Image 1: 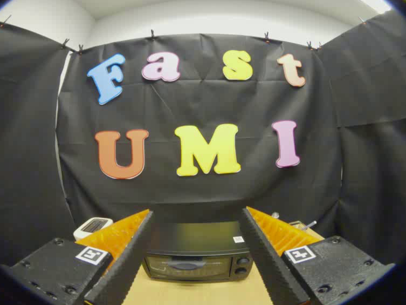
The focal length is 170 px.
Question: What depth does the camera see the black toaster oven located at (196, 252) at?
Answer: Around 18.0 in

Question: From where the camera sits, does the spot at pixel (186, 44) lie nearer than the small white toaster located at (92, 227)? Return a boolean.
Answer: False

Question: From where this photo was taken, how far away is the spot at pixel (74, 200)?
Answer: Around 31.9 in

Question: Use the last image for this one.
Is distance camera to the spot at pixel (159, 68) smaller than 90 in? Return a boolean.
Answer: True

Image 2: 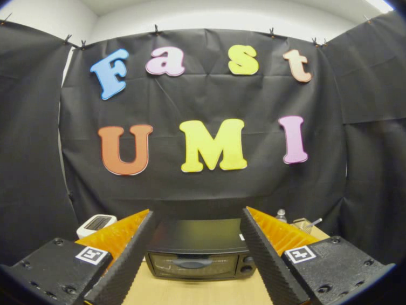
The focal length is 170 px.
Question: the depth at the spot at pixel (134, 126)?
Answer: Around 35.1 in

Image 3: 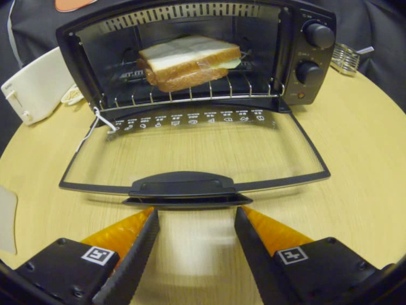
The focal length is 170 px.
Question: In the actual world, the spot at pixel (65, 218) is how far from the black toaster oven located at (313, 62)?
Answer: Around 15.5 in

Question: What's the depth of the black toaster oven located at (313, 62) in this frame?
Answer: Around 6.1 in

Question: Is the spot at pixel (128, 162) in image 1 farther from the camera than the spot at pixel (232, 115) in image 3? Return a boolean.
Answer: True

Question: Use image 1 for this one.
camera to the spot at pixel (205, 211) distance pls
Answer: Around 35.4 in

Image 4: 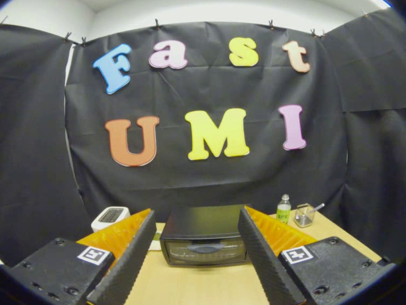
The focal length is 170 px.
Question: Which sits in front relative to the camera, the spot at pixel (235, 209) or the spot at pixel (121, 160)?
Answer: The spot at pixel (235, 209)

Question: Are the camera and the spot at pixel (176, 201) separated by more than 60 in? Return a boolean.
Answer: False

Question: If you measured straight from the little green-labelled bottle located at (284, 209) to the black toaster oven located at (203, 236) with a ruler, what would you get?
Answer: Around 15.1 in

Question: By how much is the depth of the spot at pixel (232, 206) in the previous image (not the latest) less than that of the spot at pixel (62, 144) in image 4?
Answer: 24.7 in

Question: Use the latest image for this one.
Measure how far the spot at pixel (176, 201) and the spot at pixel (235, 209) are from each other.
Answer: Around 15.3 in

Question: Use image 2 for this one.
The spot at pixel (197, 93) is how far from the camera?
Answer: Around 36.8 in

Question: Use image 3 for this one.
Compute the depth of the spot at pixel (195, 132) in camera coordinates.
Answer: Around 9.1 in

